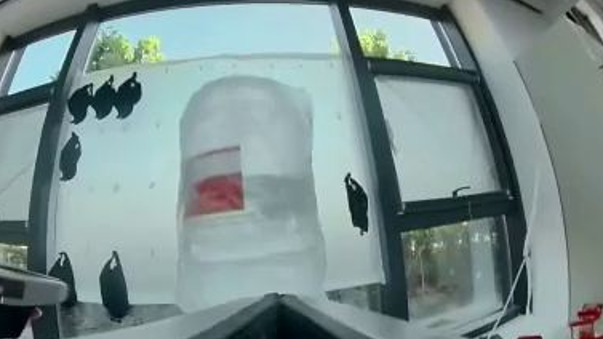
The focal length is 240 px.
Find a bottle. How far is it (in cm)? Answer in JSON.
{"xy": [250, 232], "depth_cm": 33.2}
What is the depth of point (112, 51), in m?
1.27
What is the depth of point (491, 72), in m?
1.16
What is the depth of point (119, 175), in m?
1.09
